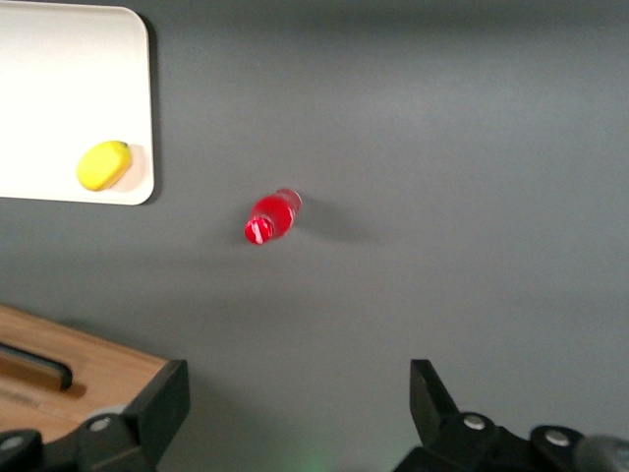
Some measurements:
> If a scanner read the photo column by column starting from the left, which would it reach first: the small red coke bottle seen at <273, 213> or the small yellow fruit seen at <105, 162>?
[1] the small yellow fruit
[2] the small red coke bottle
[1] the small yellow fruit
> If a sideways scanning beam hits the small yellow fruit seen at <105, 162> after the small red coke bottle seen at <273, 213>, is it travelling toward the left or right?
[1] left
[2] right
[1] left
